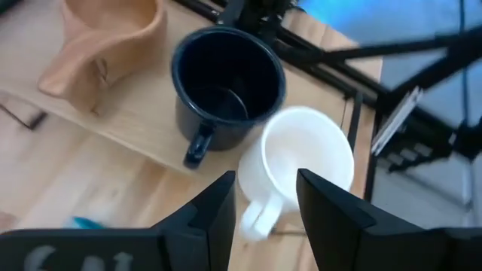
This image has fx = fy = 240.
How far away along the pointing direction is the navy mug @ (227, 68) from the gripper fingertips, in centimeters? About 17.8 cm along the axis.
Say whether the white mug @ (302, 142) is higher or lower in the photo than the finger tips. In the photo, the white mug @ (302, 142) appears higher than the finger tips.
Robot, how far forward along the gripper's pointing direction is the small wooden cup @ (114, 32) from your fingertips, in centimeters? About 14.1 cm, forward only.
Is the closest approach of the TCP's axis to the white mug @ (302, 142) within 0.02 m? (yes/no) no
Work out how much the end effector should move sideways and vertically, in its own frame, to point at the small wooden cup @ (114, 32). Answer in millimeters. You'd move 127 mm to the left and 70 mm up.
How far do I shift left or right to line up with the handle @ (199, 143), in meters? I'd say 0.046 m to the left.
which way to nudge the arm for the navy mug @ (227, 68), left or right Left, as far as I can tell.
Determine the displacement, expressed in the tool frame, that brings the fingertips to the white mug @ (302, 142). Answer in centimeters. The fingertips will meet the white mug @ (302, 142) after a gripper-frame move of 4.3 cm to the right, 2.4 cm down and 10.9 cm forward.
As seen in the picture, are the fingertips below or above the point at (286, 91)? In the picture, the fingertips are below the point at (286, 91).
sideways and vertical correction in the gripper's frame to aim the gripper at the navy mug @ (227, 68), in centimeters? To line the gripper up with the navy mug @ (227, 68) in its own frame, it should move 2.9 cm to the left and 3.6 cm up.
